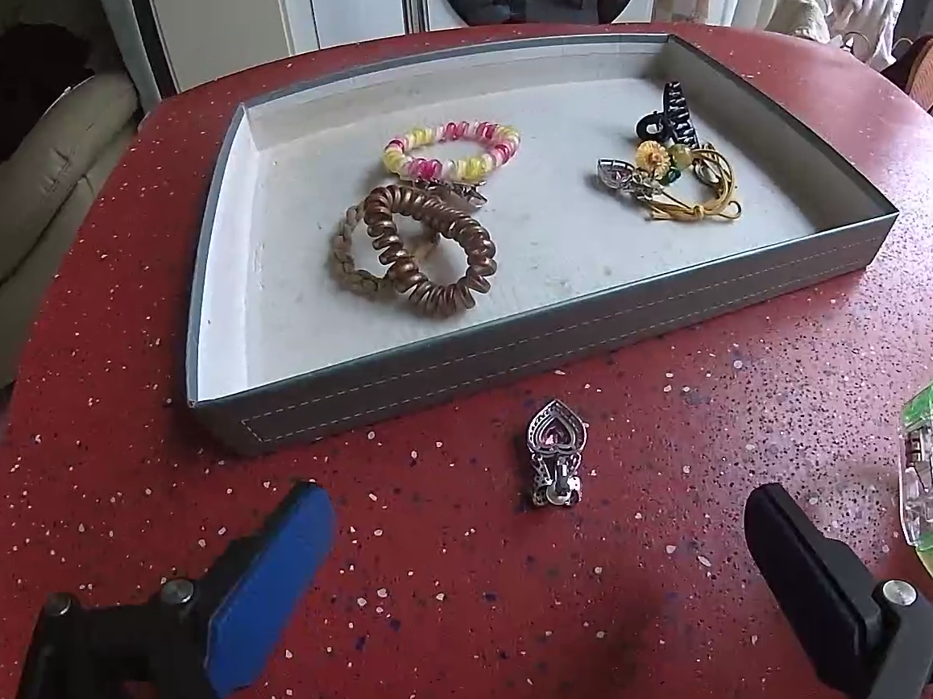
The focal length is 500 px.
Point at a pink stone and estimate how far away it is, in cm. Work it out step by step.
Pixel: (553, 450)
Opposite edges: (526, 451), (581, 455)
Span in the image = sqrt((581 - 526)^2 + (455 - 451)^2) = 55 px
Physical span ≈ 1.7 cm
Distance from the camera = focal length * physical span / span in the image = 500 * 1.7 / 55 = 15.5 cm
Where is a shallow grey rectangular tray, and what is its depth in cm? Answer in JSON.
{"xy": [533, 340], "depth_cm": 15.0}
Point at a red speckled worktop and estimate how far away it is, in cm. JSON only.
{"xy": [454, 638], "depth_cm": 11.9}
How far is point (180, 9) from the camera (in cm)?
57.6
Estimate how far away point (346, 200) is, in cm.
22.2
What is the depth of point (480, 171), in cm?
20.5
